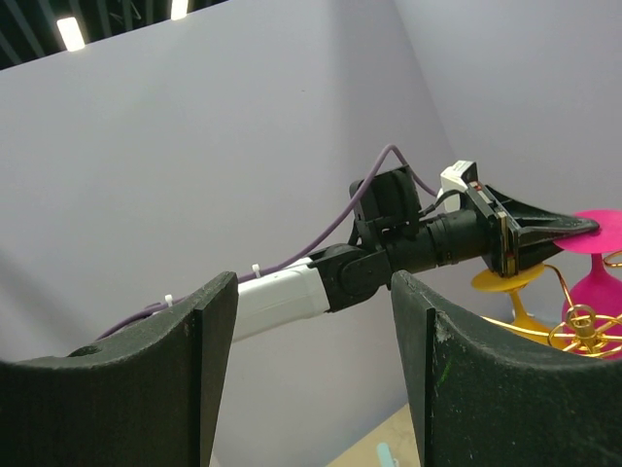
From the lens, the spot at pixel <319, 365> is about 79.6 centimetres away.
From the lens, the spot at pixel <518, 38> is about 65.8 centimetres away.
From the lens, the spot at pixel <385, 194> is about 40.9 centimetres away.
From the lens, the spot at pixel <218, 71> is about 74.3 centimetres away.
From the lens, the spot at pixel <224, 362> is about 12.9 centimetres away.
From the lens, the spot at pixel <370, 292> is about 40.2 centimetres away.
